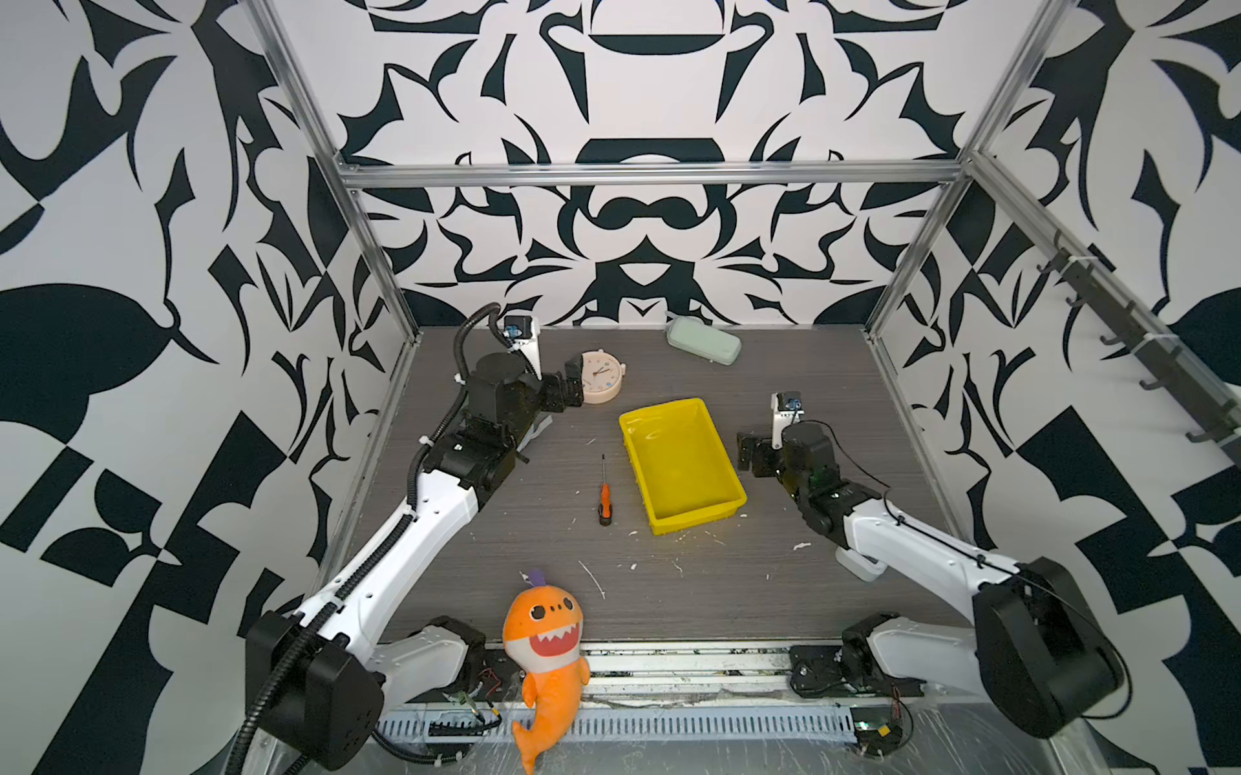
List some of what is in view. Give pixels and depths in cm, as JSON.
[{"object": "orange shark plush toy", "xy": [541, 630], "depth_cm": 72.1}, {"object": "yellow plastic bin", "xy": [686, 476], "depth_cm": 98.7}, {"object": "green glasses case", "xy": [689, 335], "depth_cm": 119.3}]
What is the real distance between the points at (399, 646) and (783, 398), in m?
0.617
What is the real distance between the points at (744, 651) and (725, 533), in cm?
19.4
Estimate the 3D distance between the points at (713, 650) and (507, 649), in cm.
32.2
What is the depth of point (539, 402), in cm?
66.9
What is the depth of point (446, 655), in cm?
61.6
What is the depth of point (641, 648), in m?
0.785
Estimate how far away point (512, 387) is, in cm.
56.4
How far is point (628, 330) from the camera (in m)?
1.271
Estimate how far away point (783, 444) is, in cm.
69.7
